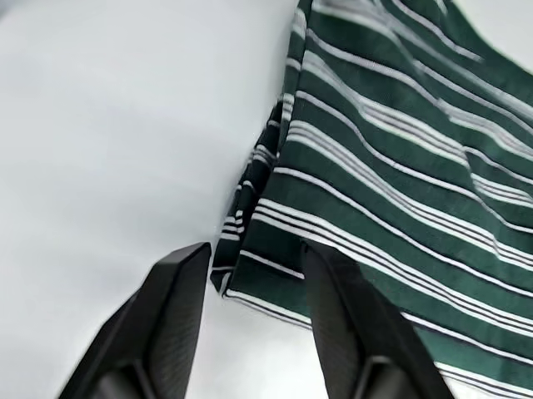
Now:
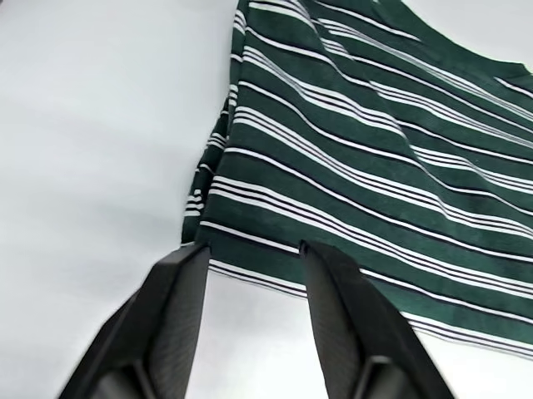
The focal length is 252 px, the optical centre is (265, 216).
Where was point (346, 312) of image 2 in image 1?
on the gripper
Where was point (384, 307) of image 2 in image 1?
on the gripper
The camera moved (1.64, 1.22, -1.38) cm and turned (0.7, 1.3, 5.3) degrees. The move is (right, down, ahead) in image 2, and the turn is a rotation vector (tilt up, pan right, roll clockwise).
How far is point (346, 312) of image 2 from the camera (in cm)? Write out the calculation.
In image 1: it moves with the camera, so can't triangulate
Depth ≈ 6.1 cm
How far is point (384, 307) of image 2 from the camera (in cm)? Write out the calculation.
In image 1: it moves with the camera, so can't triangulate
Depth ≈ 6.2 cm
